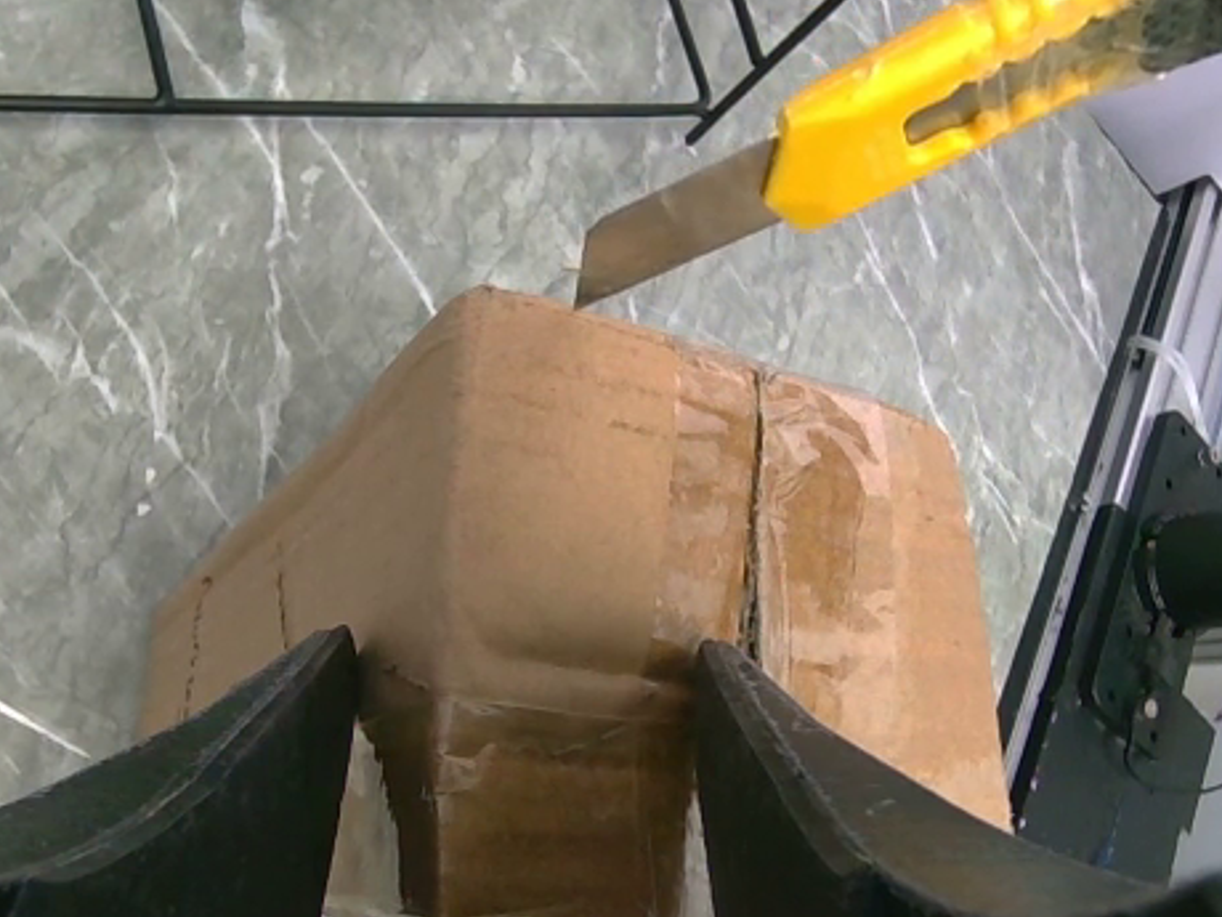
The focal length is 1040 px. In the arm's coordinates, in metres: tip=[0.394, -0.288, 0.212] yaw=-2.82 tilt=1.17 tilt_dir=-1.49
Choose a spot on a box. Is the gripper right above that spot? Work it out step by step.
Box: at (593, 506)
Spot straight below the gripper: (521, 661)
Gap right in the picture ≈ 0.001 m
Gap up in the picture ≈ 0.019 m
Picture right, in the arm's axes = (cos(yaw), sin(yaw)) = (cos(-2.82), sin(-2.82)) = (-0.949, -0.316)
Picture up, in the arm's axes = (-sin(yaw), cos(yaw)) = (0.316, -0.949)
Move = gap right × picture right + gap up × picture up = 0.001 × (-0.949, -0.316) + 0.019 × (0.316, -0.949) = (0.005, -0.018) m
Target = tip + move = (0.394, -0.288) + (0.005, -0.018) = (0.399, -0.306) m
Length of the move = √(0.005² + (-0.018)²) = 0.019 m
Lined up (within 0.02 m)? 0.019 < 0.02, so yes
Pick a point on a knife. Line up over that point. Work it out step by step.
Knife: at (994, 38)
Spot straight below the gripper: (521, 661)
Gap right in the picture ≈ 0.021 m
Gap up in the picture ≈ 0.064 m
Picture right, in the arm's axes = (cos(yaw), sin(yaw)) = (cos(-2.82), sin(-2.82)) = (-0.949, -0.316)
Picture up, in the arm's axes = (-sin(yaw), cos(yaw)) = (0.316, -0.949)
Move = gap right × picture right + gap up × picture up = 0.021 × (-0.949, -0.316) + 0.064 × (0.316, -0.949) = (0.000, -0.067) m
Target = tip + move = (0.394, -0.288) + (0.000, -0.067) = (0.394, -0.355) m
Length of the move = √(0.000² + (-0.067)²) = 0.067 m
Lined up before moving (within 0.02 m)? 0.067 ≥ 0.02, so no
